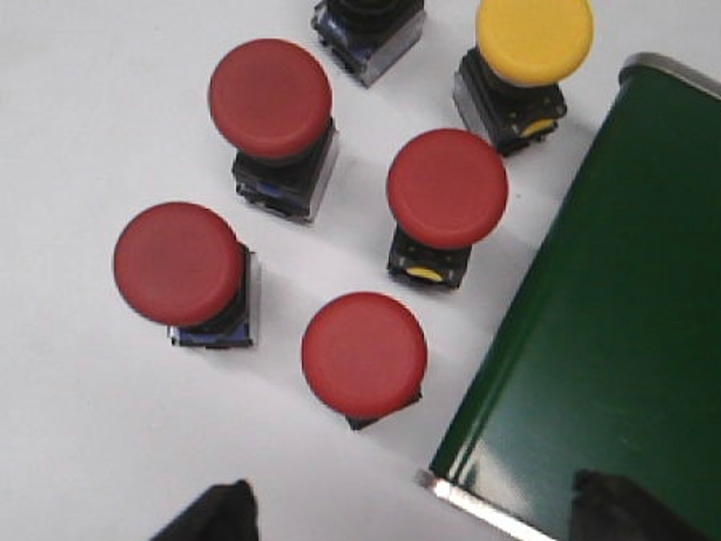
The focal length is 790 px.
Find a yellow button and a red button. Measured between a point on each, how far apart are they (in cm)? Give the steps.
Yellow button: at (533, 40), depth ≈ 25.3 cm
Red button: at (448, 177), depth ≈ 24.5 cm
Offset in the image plane ≈ 5.3 cm
Depth offset = 25.3 - 24.5 = 0.8 cm
Total distance = √(offset in the image plane² + depth offset²) = √(5.3² + 0.8²) = 5.4 cm
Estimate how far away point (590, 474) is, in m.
0.12
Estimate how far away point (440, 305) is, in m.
0.32
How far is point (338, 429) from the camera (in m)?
0.31
